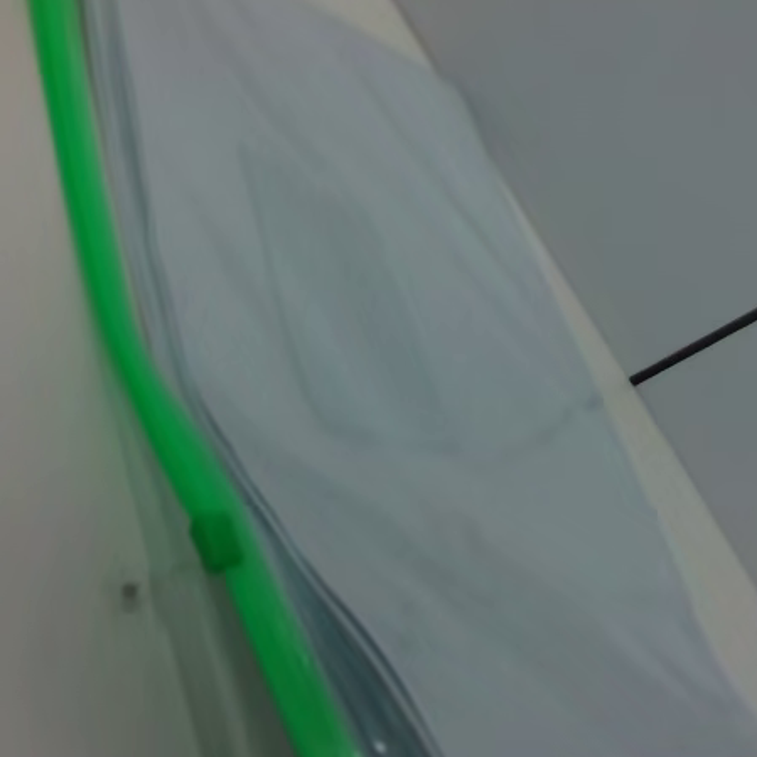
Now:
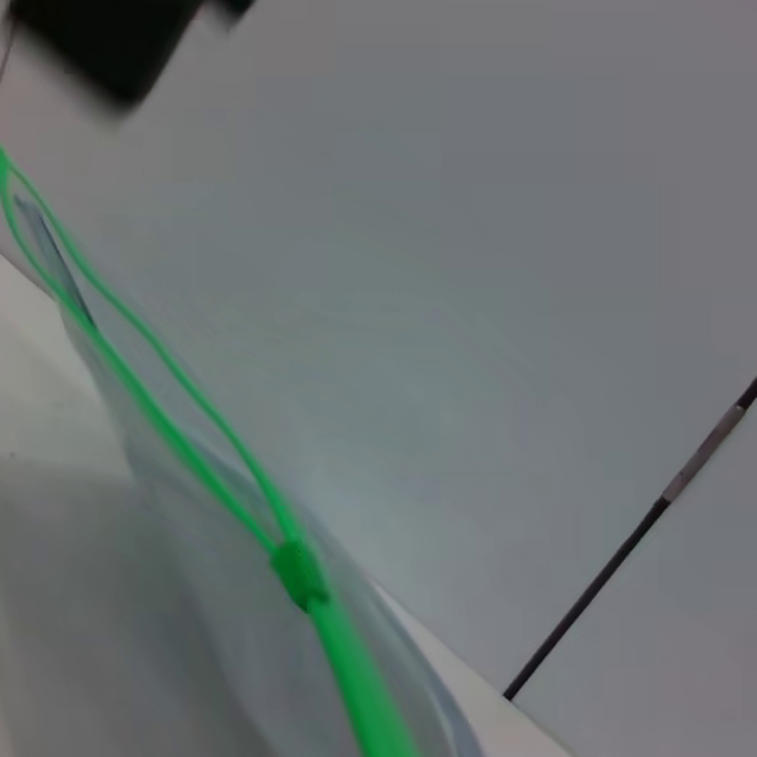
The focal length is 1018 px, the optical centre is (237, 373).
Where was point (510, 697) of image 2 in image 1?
[635, 383]
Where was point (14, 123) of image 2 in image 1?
out of view
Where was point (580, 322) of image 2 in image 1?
out of view
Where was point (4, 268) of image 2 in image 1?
out of view
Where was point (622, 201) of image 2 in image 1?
out of view
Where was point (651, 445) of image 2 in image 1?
out of view
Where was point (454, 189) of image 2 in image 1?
out of view
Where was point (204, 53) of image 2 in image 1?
out of view
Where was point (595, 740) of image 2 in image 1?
[711, 446]
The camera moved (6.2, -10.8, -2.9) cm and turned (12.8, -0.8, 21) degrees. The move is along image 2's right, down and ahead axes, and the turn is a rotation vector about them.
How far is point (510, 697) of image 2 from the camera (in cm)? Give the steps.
Same point in image 1: (635, 383)
Lens distortion: small
Without the rotation = (635, 383) rotated by (-12.8, 0.8, -21) degrees = (674, 459)
Parallax in y = 459 - 697 = -238 px
Pixels from centre = 459 - 373 = 86 px
Depth = (focal length * move down - pixels from centre * move ahead) / parallax = (1018 * (-10.8) - 86 * (-2.9)) / (-238) = (-10994.4 - (-249.4)) / (-238) = -10745 / (-238) = 45.1 cm
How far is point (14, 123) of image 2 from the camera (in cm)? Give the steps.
Same point in image 1: out of view, so can't triangulate
Depth ~ 60.8 cm
